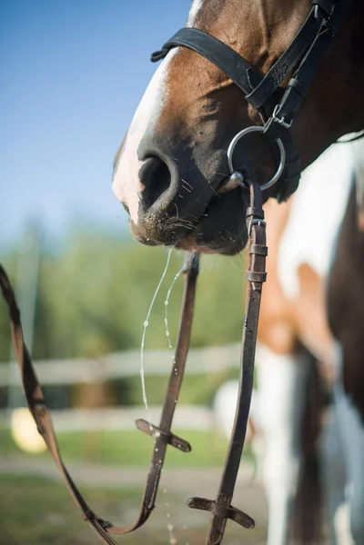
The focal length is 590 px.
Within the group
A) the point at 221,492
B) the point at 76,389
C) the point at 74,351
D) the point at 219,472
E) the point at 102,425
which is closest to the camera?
the point at 221,492

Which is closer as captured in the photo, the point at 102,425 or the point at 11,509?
the point at 11,509

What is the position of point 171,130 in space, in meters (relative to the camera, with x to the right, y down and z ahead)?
(-0.03, -0.35, 1.44)

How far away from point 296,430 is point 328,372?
4.46 feet

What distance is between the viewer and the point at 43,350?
2555 centimetres

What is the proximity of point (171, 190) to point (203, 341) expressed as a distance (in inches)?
824

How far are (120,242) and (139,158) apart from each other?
34.0 meters

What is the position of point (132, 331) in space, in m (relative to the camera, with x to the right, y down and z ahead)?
(-2.31, 2.78, 27.64)

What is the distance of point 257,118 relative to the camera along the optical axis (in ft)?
5.07

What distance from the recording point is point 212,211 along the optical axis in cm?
151

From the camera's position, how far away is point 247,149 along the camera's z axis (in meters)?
1.53

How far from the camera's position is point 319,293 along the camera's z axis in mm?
2916

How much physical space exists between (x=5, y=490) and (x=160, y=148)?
4.28m

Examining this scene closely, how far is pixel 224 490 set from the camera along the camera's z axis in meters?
1.32

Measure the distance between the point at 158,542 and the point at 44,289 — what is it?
91.4 feet

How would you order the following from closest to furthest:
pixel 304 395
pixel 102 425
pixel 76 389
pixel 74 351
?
pixel 304 395 → pixel 102 425 → pixel 76 389 → pixel 74 351

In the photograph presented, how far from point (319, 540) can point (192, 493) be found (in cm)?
175

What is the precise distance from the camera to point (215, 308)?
23.0 metres

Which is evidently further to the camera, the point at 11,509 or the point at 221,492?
the point at 11,509

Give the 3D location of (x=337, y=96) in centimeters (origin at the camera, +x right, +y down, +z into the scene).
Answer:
(43, -49, 164)

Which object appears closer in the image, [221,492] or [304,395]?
[221,492]

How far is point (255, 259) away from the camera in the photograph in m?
1.39

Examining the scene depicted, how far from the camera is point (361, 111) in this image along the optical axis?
5.67ft
